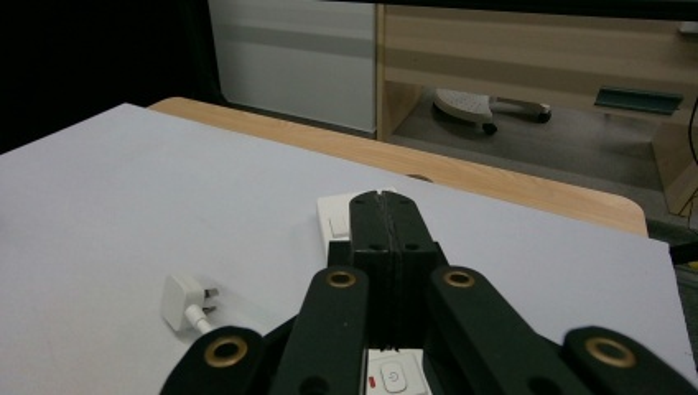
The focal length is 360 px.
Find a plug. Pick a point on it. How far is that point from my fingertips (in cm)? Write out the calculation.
Where the fingertips would meet: at (376, 218), depth ≈ 11.2 cm
Plug: at (185, 295), depth ≈ 26.1 cm
Ahead = object depth - fingertip depth = 26.1 - 11.2 = 14.9 cm
Right of the fingertips ≈ -12.8 cm
Down from the fingertips ≈ 6.5 cm
Distance = √(ahead² + right² + down²) = √(14.9² + (-12.8)² + 6.5²) = 20.7 cm
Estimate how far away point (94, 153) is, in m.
0.507
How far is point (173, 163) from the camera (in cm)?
47.7
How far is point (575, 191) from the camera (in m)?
0.434
